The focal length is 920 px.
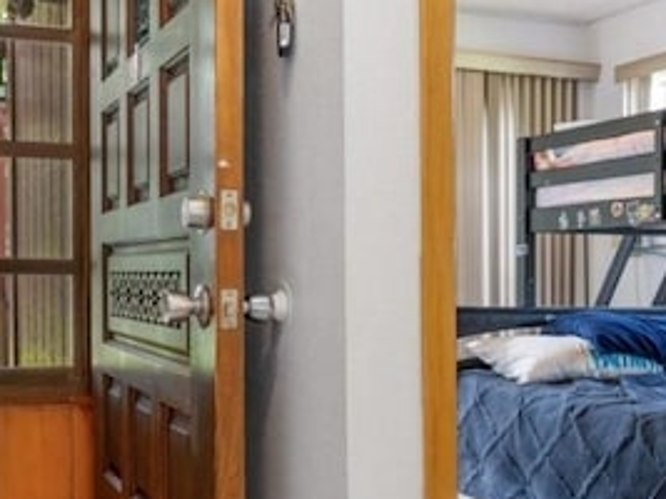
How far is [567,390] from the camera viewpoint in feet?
11.3

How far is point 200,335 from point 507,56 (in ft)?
16.3

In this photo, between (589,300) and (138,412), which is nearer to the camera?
(138,412)

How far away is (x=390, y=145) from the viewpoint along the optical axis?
50.4 inches

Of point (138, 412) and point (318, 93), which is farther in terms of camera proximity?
point (138, 412)

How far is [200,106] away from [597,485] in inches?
84.5

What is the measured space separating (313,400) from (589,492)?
1966 millimetres

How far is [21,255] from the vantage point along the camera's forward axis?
2.30 metres

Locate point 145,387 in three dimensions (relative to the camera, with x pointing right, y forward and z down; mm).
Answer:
(-362, 1733, 267)

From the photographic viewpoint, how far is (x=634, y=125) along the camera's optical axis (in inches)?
169

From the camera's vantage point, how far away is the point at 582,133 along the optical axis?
15.4 ft

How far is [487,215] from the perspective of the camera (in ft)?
19.3

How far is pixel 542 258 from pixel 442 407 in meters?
4.92

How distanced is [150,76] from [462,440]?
96.7 inches

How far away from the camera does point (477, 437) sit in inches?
143

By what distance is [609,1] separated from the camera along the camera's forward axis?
5.86 m

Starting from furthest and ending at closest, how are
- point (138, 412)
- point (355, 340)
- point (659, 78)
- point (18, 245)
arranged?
point (659, 78), point (18, 245), point (138, 412), point (355, 340)

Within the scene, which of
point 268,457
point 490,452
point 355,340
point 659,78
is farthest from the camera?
point 659,78

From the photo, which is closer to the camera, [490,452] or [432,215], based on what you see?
[432,215]

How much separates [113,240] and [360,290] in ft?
2.82

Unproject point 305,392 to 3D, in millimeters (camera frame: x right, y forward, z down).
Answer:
(-44, 1373, 215)

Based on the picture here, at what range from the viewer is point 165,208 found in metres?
1.58

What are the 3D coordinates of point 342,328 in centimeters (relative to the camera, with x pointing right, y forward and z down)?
(1, 126, 11)
